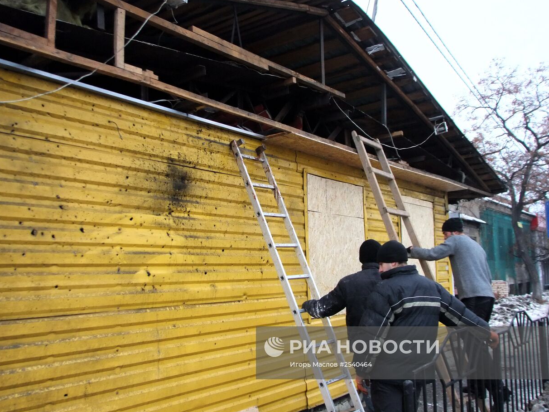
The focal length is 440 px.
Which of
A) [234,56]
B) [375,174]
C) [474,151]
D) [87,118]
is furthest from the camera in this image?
[474,151]

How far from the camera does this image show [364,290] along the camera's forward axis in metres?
3.86

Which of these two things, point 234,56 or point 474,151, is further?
point 474,151

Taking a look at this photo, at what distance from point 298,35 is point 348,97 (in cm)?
188

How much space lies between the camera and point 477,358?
417 cm

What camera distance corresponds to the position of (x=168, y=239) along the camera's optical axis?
4.00m

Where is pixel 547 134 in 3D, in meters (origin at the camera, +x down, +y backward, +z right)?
(-3.32, -20.64, 12.73)

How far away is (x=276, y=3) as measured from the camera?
16.2 feet

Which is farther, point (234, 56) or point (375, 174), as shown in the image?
point (375, 174)

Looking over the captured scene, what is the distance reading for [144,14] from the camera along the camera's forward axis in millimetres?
3705

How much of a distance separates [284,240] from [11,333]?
3061 mm

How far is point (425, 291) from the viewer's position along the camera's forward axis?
129 inches

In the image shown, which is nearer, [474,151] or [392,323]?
[392,323]

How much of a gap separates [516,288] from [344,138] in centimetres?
2156

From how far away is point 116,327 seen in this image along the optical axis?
3.53 metres

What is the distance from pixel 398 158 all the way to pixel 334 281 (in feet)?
9.21

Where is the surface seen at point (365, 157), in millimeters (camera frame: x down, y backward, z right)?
(-597, -5474, 1127)

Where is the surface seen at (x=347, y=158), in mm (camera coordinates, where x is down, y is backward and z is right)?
(-668, -6242, 1029)

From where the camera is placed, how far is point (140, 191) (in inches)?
151

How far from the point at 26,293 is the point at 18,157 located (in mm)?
949

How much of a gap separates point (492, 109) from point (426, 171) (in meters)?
15.3

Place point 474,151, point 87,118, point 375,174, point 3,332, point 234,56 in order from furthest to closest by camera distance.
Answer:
point 474,151 → point 375,174 → point 234,56 → point 87,118 → point 3,332

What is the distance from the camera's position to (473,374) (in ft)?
13.8
